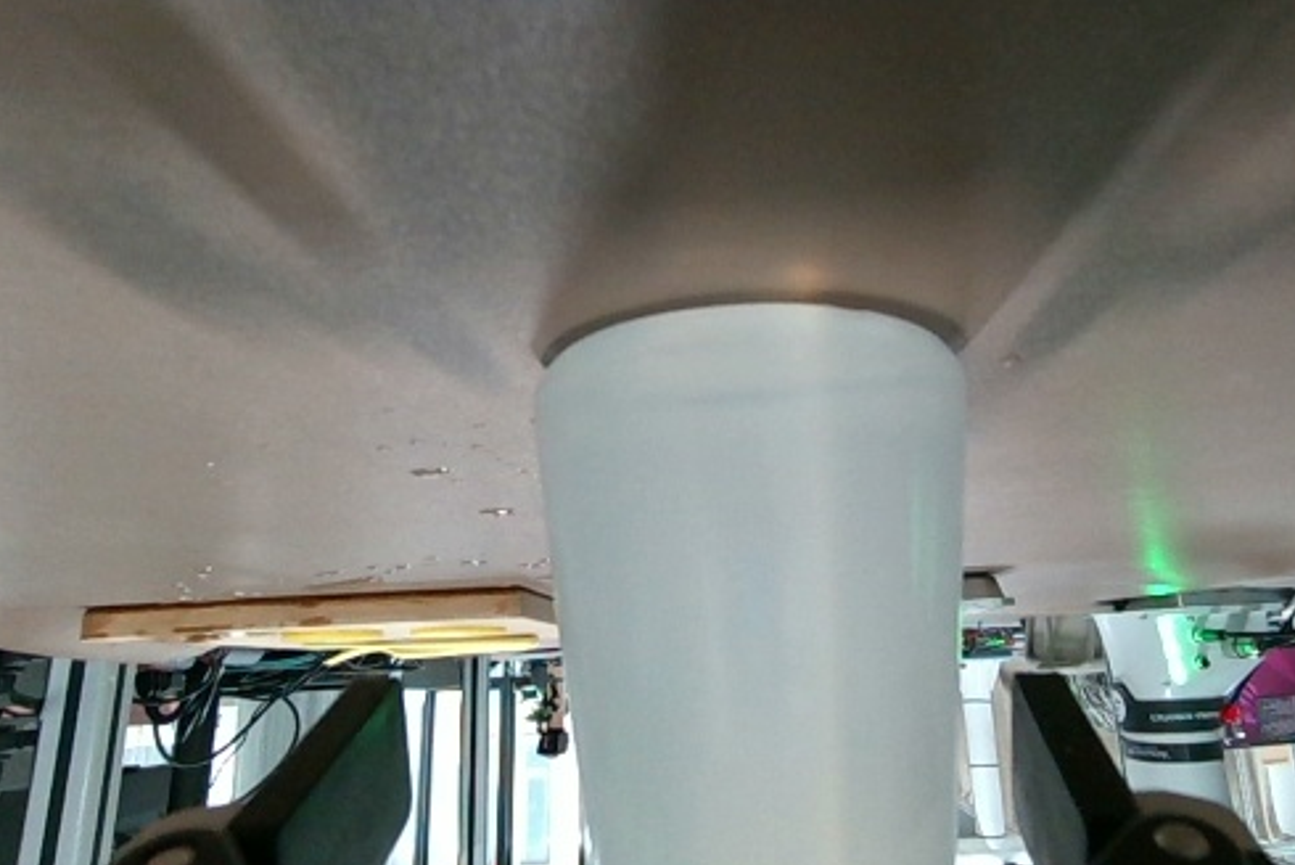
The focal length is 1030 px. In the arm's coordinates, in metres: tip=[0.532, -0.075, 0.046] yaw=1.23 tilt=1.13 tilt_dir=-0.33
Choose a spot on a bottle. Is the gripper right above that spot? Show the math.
Bottle: at (751, 601)
Spot straight below the gripper: (707, 381)
Offset right in the picture ≈ 0.007 m
Offset up in the picture ≈ 0.028 m (as if seen from straight overhead; perspective puts the point's pixel below the landing spot)
Picture right, in the arm's axes = (cos(yaw), sin(yaw)) = (cos(1.23), sin(1.23)) = (0.334, 0.942)
Picture up, in the arm's axes = (-sin(yaw), cos(yaw)) = (-0.942, 0.334)
Move = offset right × picture right + offset up × picture up = 0.007 × (0.334, 0.942) + 0.028 × (-0.942, 0.334) = (-0.024, 0.016) m
New position = tip + move = (0.532, -0.075) + (-0.024, 0.016) = (0.508, -0.059) m
Length of the move = √((-0.024)² + 0.016²) = 0.029 m
Lined up (within 0.02 m)? 0.029 ≥ 0.02, so no
